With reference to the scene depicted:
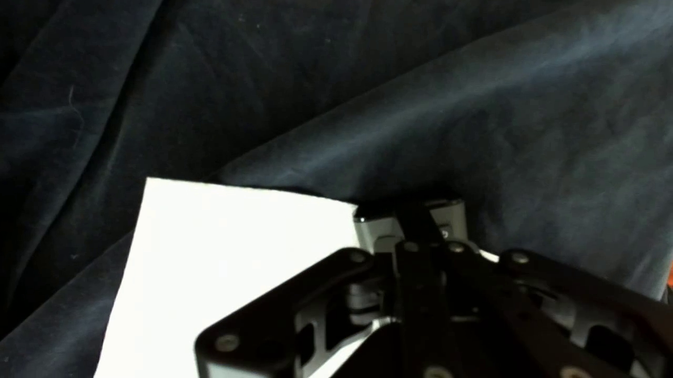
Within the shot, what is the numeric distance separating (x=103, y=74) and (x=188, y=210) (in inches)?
2.67

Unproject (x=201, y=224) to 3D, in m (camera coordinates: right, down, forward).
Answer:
(-0.059, 0.015, 0.166)

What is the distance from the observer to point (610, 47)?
18.2 centimetres

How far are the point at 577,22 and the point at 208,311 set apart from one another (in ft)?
0.686

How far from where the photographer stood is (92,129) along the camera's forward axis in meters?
0.168

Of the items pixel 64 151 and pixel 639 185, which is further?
pixel 639 185

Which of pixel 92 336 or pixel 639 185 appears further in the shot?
pixel 639 185

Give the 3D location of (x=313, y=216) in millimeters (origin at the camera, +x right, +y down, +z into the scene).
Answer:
(-12, 12, 183)

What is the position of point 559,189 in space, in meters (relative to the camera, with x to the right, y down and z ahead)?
(0.110, 0.000, 0.193)

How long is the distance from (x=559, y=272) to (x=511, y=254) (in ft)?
0.047

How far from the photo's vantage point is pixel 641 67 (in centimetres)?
19.2

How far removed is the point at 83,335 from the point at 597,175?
0.256m

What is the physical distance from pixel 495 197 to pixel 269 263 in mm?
114

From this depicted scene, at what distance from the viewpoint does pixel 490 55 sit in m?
0.166

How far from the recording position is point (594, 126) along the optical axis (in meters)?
0.192

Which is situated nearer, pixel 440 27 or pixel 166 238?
pixel 166 238

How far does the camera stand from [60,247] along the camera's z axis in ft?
0.586

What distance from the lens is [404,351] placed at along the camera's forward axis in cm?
7.5

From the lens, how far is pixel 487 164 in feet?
0.620

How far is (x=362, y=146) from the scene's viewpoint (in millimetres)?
177

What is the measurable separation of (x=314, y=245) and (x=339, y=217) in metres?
0.018
